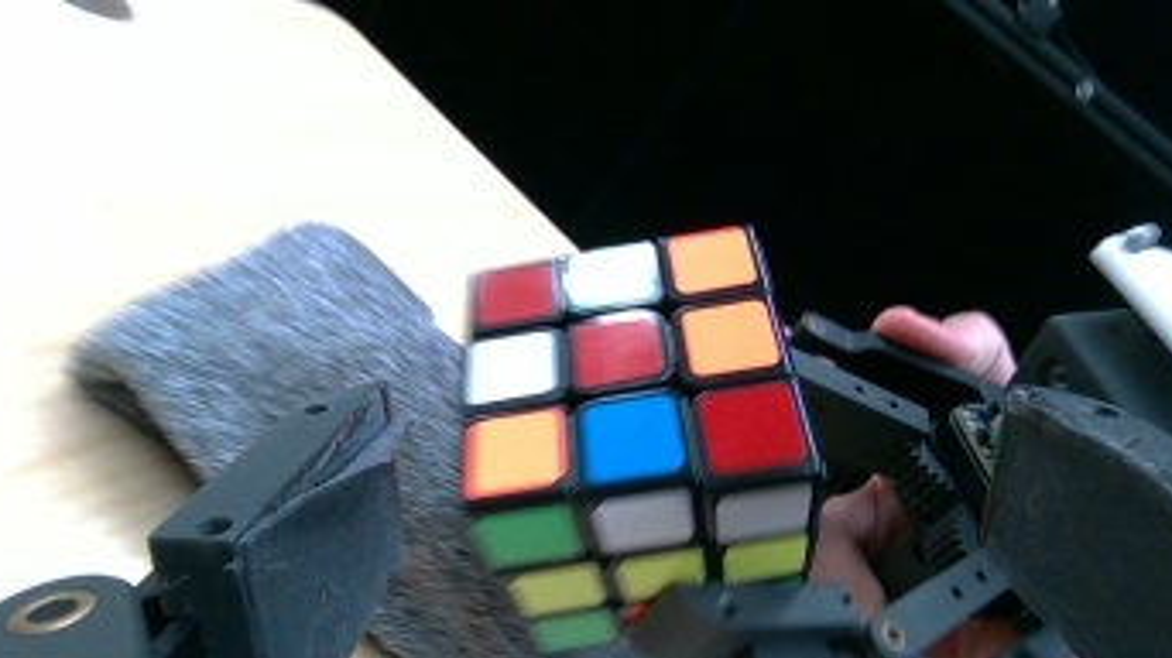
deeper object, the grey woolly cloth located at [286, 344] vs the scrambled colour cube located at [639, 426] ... the grey woolly cloth
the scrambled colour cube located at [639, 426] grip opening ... 5.8 centimeters
